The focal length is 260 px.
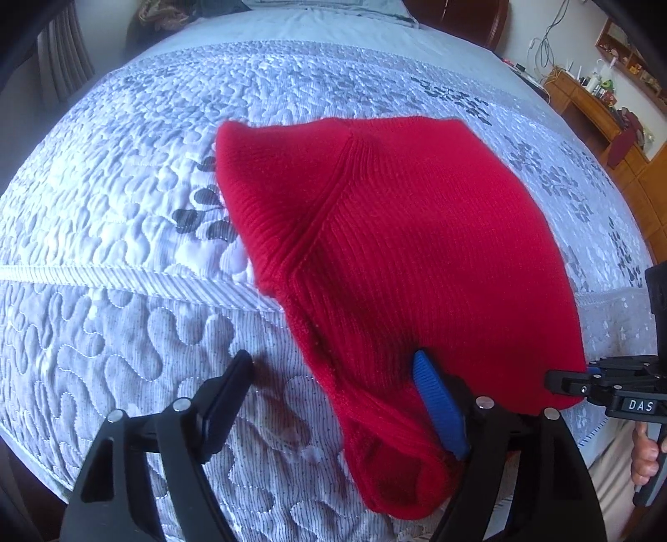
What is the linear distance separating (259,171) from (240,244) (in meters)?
0.048

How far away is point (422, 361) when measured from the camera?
0.105m

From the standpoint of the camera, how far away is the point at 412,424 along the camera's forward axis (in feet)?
0.323

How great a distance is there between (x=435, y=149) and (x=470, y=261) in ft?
0.406

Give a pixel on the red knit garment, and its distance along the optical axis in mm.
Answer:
[409, 259], 138 mm

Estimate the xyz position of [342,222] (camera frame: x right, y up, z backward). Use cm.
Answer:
(0.6, 3.4, -13.9)

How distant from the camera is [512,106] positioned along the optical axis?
416 mm

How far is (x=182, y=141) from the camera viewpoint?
18.4 centimetres

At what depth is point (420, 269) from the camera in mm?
137

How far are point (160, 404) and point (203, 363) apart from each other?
0.033 meters

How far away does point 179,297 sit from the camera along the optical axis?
0.122 m

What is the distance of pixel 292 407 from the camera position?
110 millimetres

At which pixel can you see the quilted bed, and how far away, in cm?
(124,233), 13.1 cm

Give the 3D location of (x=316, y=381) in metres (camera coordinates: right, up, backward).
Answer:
(-0.008, -0.048, -0.119)

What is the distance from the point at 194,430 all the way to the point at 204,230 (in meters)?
0.121

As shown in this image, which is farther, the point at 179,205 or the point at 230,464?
the point at 179,205

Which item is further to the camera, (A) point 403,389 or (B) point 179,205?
(B) point 179,205

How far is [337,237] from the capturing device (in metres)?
0.134

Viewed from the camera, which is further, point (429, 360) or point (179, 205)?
point (179, 205)
